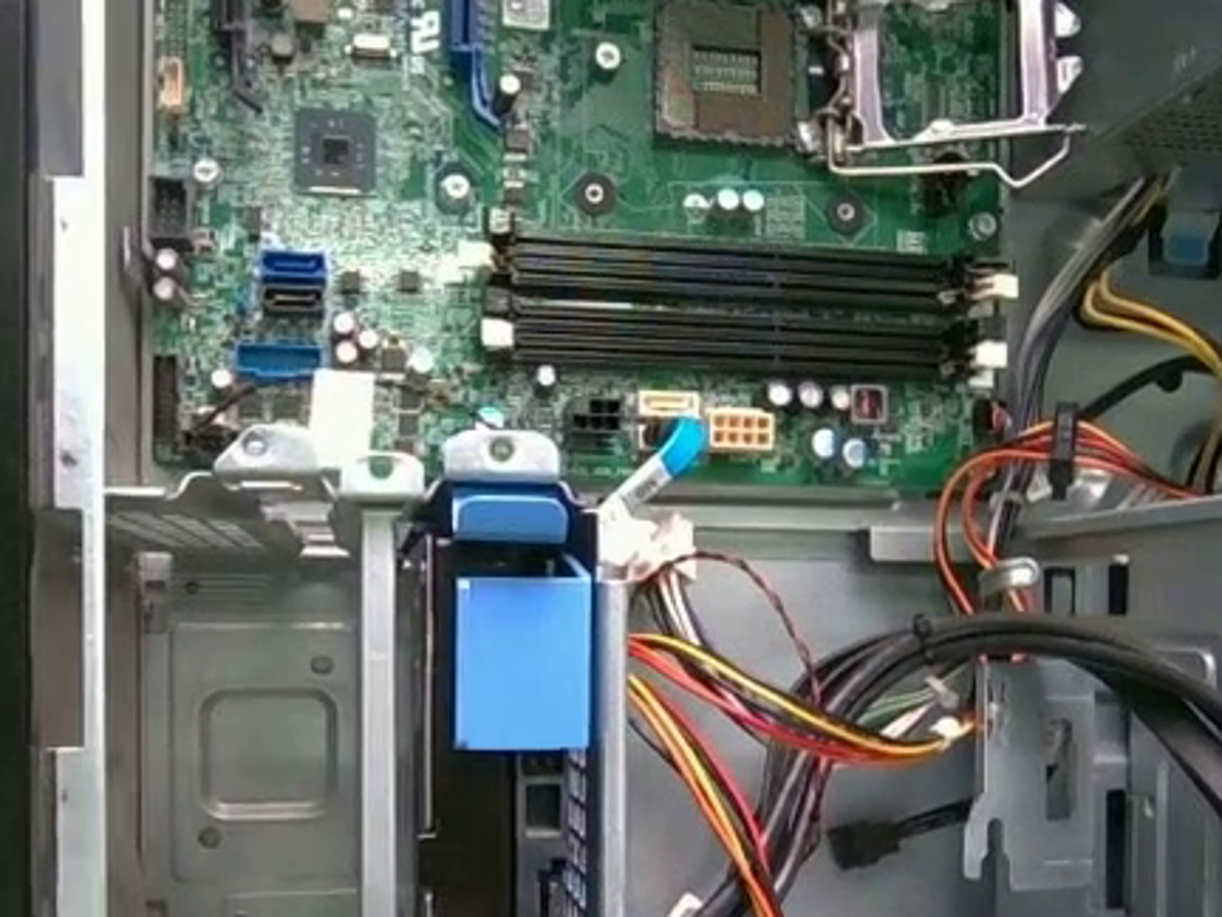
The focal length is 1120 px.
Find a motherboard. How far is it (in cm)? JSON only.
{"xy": [487, 179], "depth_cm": 31.5}
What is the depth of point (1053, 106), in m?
0.316
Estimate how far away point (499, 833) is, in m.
0.177
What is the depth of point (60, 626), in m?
0.153
